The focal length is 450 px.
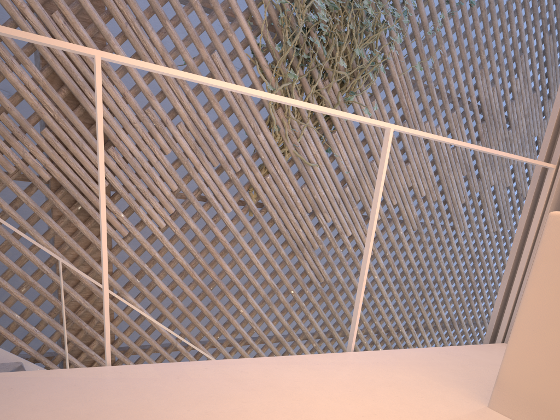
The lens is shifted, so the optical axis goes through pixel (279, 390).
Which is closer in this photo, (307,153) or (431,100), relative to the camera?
(307,153)

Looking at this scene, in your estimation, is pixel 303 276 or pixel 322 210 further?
pixel 303 276

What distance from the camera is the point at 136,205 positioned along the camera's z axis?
79.3 inches

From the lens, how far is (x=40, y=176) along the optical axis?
1.83 meters

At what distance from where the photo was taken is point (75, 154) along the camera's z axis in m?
1.82

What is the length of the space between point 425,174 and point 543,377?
2.64 meters

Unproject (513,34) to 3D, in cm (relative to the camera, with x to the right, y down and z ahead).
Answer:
(151, -231, 291)

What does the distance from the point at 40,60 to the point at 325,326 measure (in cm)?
196

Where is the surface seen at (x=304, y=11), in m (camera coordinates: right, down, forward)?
(0.11, -1.72, 2.04)

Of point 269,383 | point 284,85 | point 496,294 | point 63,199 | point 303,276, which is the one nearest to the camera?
point 269,383

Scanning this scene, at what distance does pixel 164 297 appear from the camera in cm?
231

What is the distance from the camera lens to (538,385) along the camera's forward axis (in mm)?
762

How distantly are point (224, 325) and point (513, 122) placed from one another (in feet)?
8.51

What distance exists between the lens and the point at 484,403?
0.87 m

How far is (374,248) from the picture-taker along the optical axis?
9.58 ft

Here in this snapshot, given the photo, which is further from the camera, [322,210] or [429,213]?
[429,213]

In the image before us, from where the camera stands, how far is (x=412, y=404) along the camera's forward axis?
824mm

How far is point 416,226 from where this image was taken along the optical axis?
3.08 meters

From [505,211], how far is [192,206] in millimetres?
2478

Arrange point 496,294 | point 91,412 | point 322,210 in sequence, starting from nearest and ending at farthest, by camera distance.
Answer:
point 91,412 < point 322,210 < point 496,294

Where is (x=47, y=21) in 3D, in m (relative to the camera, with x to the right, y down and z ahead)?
(-0.83, -1.33, 1.62)

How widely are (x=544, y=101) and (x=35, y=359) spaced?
3.89 metres

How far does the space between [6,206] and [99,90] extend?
1369 mm
